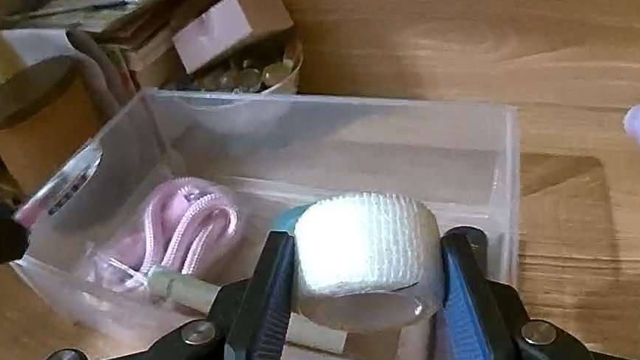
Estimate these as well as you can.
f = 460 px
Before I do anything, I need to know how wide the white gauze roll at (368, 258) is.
3.5 cm.
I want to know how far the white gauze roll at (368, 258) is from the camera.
10.0 cm.
